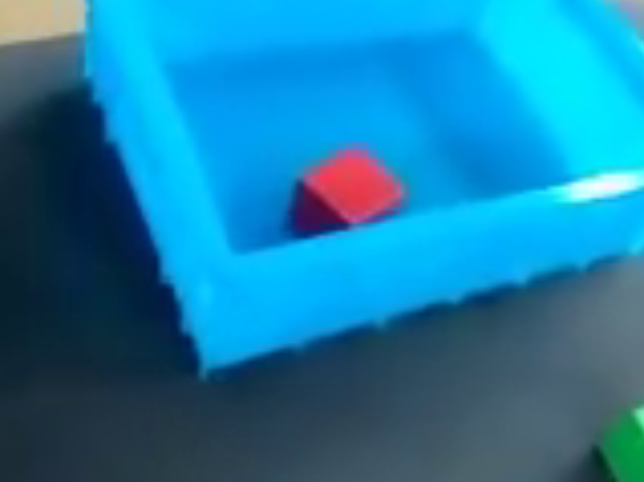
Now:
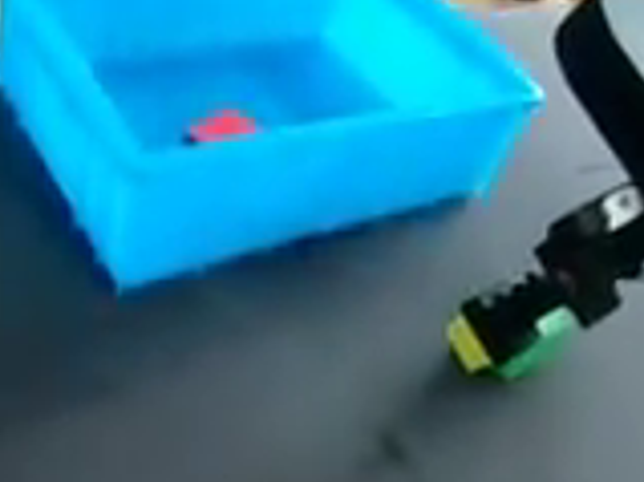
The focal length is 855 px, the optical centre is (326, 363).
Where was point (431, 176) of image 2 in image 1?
[582, 241]
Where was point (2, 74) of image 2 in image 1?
[90, 68]
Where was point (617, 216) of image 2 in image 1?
moved
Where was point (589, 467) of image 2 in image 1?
out of view
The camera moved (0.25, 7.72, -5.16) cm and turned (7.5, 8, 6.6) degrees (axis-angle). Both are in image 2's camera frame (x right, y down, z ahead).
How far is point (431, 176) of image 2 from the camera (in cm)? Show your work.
Same point in image 1: (582, 241)
Lens distortion: too large to triangulate
Depth: about 40.8 cm
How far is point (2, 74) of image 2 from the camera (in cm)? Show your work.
Same point in image 1: (90, 68)
Lens distortion: too large to triangulate
Depth: about 39.0 cm
